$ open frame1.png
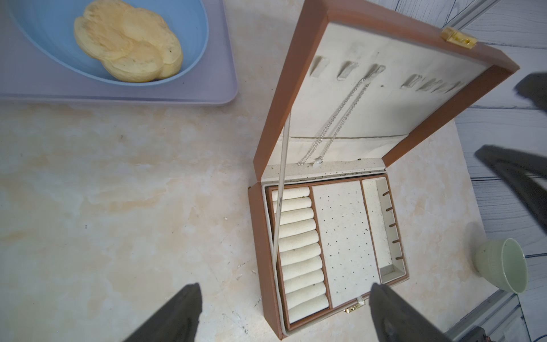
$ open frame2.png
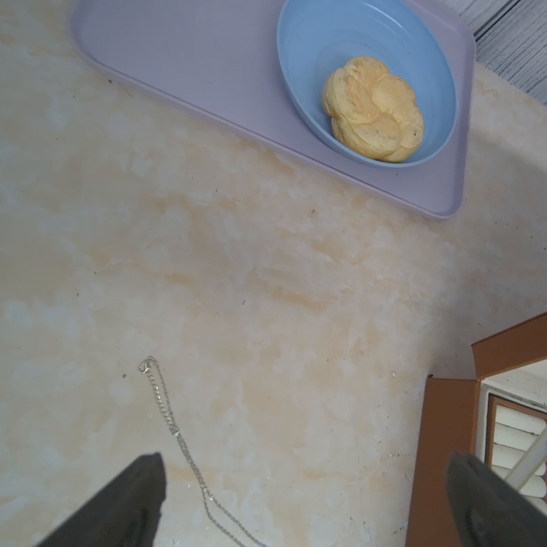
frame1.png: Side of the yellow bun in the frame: left.
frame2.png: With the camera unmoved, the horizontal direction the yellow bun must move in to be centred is left.
